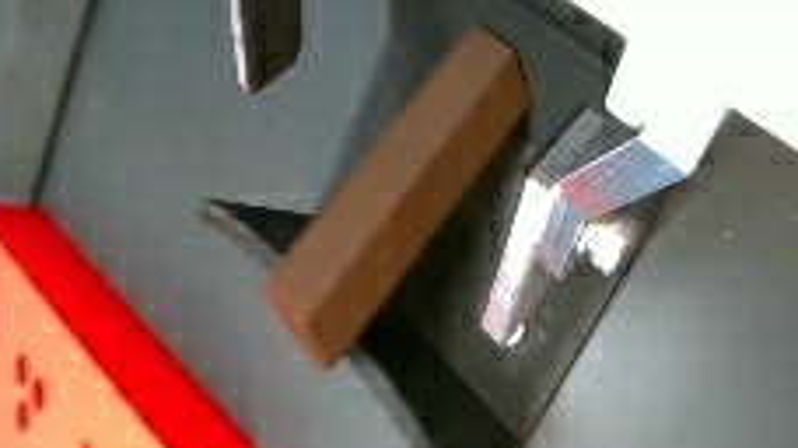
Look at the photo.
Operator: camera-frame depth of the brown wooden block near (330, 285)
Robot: Around 6.5 inches.
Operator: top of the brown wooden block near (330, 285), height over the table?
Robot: Around 3.5 inches.
